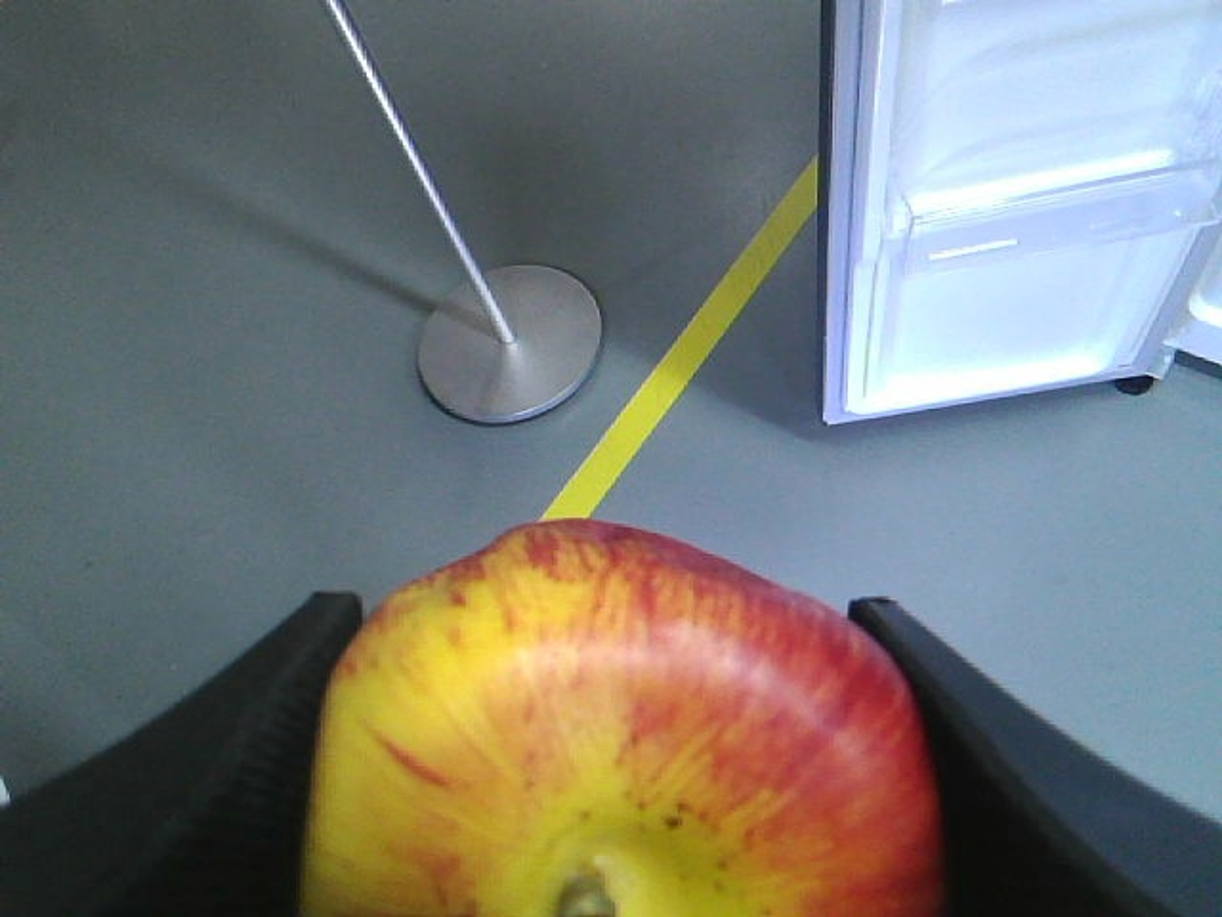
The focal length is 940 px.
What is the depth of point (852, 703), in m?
0.093
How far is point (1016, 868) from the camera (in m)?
0.082
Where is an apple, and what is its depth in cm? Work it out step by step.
Location: (587, 721)
Opposite edges: (321, 718), (919, 718)
Span in pixels = 919 − 321 = 598 px
True span ≈ 5.9 cm
Distance = focal length × true span / span in pixels = 940 × 5.9 / 598 = 9.3 cm
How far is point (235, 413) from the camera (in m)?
1.437
